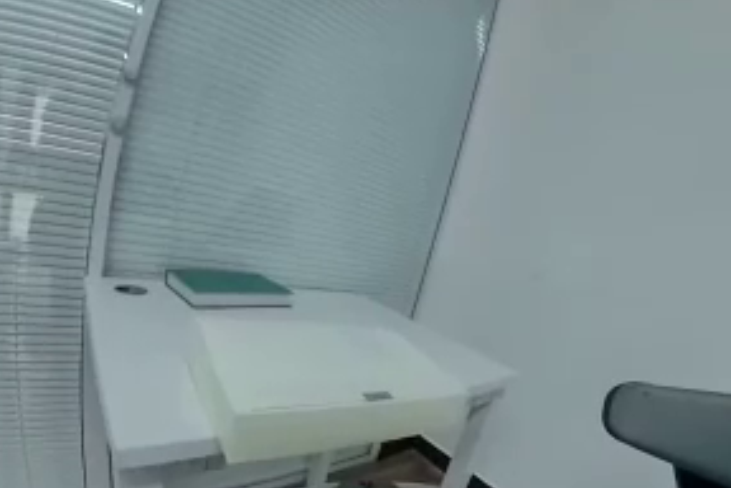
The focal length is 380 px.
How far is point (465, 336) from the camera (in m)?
1.38
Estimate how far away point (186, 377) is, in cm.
46.1
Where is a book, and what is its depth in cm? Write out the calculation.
Location: (229, 288)
Edges: (171, 288), (288, 288)
Apparent size = 288 - 171 = 117 px
Actual size ~ 26.8 cm
Distance = focal length * actual size / apparent size = 380 * 26.8 / 117 = 87.0 cm
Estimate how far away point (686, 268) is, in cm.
94.1
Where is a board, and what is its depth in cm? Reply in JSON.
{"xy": [321, 374], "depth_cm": 44.2}
